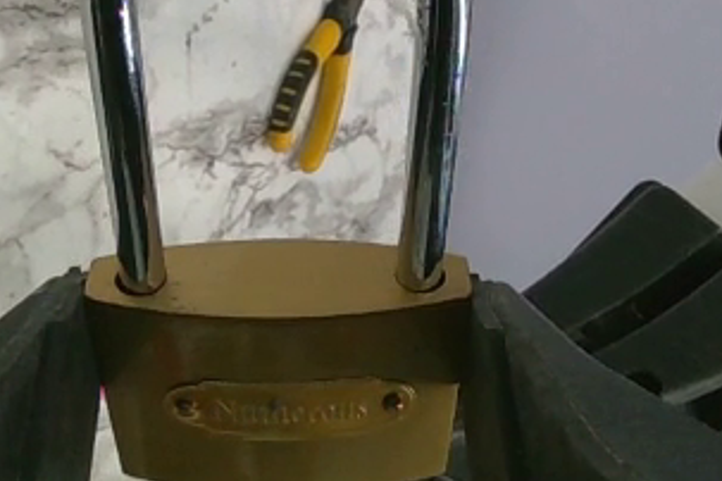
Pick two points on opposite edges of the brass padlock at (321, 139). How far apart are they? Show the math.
Physical size ≈ 4.7 cm
Edge pixels: (101, 139), (456, 139)
Size in pixels = 456 − 101 = 355 px
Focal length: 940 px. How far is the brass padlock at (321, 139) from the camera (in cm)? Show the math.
Depth = focal length × physical size ÷ size in pixels = 940 × 4.7 ÷ 355 = 12.4 cm
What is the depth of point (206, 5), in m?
0.45
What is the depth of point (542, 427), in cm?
9.1
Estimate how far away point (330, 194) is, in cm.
62.5
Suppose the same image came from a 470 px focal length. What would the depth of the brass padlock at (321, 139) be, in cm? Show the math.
Depth = focal length × physical size ÷ size in pixels = 470 × 4.7 ÷ 355 = 6.2 cm
